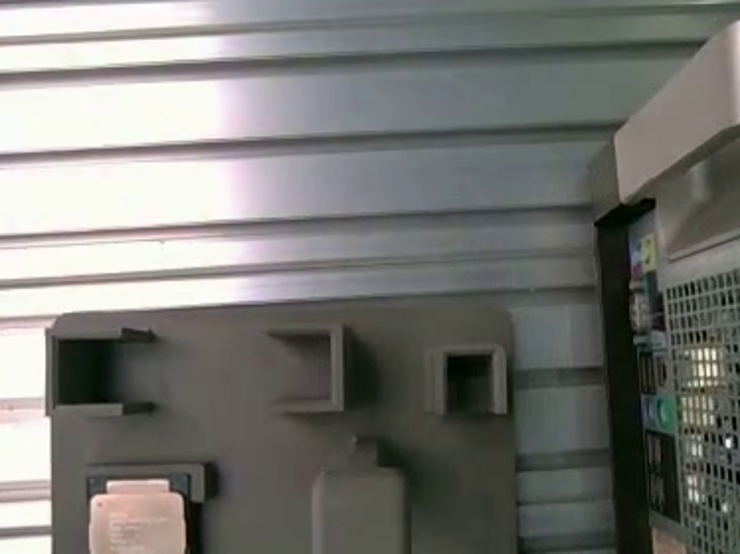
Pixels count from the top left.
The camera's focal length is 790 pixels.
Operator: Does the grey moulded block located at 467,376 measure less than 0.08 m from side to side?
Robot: yes
